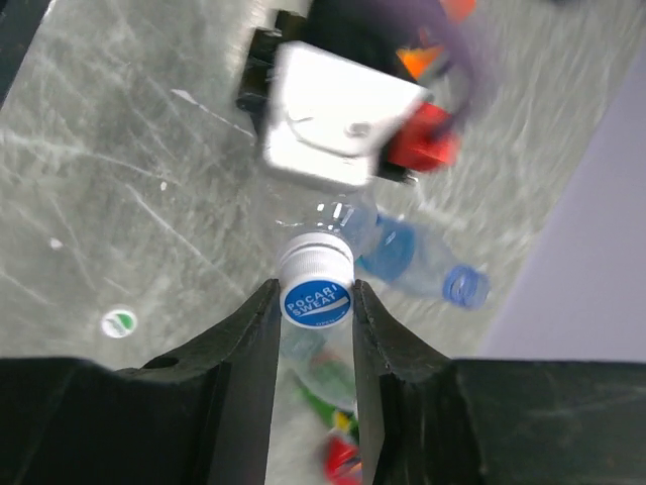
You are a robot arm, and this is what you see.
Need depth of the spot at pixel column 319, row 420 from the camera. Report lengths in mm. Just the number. 562
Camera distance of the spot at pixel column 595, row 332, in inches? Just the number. 22.2
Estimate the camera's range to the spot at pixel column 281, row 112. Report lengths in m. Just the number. 0.138
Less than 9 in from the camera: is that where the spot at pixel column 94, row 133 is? no
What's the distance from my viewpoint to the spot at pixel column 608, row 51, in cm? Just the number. 62.7
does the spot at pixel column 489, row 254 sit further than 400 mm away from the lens yes
